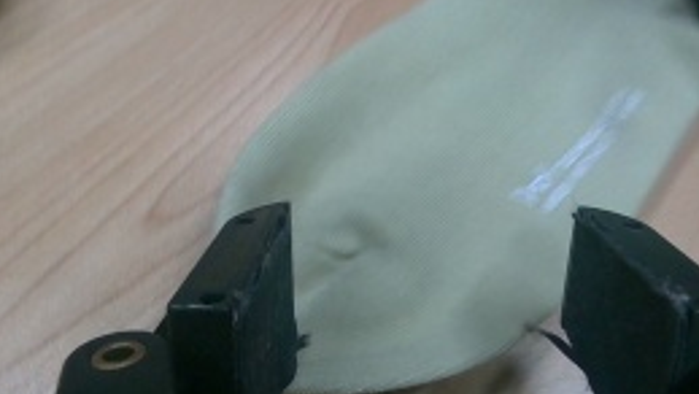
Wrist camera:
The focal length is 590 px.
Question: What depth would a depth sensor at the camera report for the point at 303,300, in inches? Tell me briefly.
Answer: About 4.3 inches from the camera.

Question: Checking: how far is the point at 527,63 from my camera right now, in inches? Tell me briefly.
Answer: About 6.2 inches.

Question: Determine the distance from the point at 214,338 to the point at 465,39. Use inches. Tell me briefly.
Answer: Approximately 4.7 inches.

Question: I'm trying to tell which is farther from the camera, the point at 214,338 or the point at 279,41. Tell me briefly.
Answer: The more distant is the point at 279,41.

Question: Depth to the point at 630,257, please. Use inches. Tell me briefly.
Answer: 3.1 inches, roughly.

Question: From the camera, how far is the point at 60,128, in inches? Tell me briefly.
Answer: It's roughly 5.3 inches from the lens.

